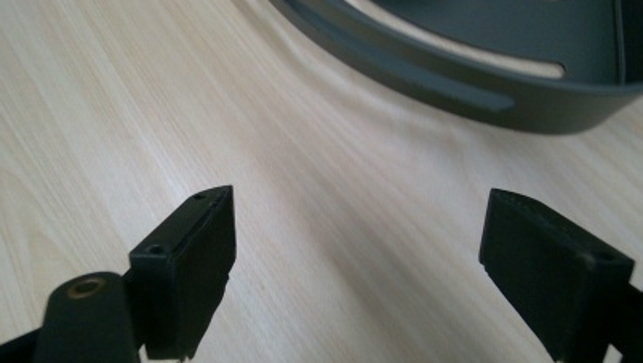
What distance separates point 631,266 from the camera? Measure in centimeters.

6.0 centimeters

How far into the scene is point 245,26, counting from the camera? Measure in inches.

7.1 inches

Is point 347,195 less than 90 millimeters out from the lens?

no

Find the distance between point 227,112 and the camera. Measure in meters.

0.172 meters

